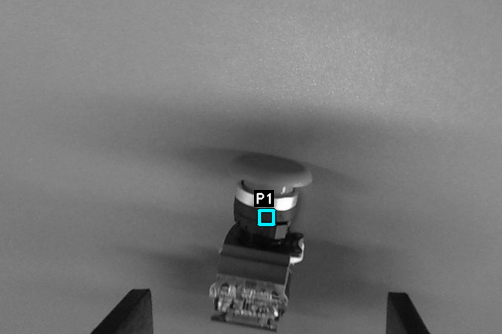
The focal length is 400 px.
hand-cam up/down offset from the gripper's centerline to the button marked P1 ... 30 millimeters up
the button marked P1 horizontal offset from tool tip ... 4 millimeters to the left
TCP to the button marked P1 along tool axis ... 21 millimeters
